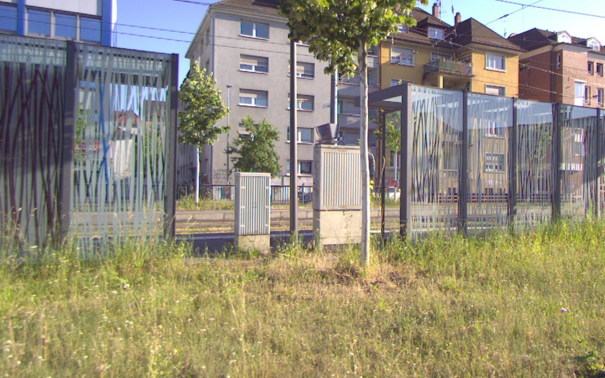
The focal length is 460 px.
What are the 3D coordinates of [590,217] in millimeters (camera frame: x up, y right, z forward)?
(-558, 5875, 8900)

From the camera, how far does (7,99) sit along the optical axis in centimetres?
568

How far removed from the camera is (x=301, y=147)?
40003mm

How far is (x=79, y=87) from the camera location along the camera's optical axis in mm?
5775

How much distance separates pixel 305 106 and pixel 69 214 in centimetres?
3553

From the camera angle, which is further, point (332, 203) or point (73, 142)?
point (332, 203)

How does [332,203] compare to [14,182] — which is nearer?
[14,182]

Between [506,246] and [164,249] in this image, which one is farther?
[506,246]

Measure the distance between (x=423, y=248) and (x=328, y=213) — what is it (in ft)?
5.21

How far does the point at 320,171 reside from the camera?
709cm

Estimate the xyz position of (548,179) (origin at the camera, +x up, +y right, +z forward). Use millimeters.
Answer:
(177, 4877, 8712)

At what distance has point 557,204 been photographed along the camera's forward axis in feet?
28.8

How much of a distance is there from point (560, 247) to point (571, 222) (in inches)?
51.8

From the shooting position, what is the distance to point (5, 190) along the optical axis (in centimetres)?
571

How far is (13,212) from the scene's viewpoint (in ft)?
18.8

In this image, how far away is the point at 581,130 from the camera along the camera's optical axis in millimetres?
9363

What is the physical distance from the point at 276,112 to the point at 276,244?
33.2m

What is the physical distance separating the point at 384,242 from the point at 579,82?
5505 cm

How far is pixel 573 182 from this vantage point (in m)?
9.07

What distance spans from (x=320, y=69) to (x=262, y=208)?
208 cm

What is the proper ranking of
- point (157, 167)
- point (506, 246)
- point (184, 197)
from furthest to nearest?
point (184, 197)
point (506, 246)
point (157, 167)

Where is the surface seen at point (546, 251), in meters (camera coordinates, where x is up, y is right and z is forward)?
(-0.92, 3.74, 6.77)

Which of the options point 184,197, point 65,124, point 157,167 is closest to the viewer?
point 65,124
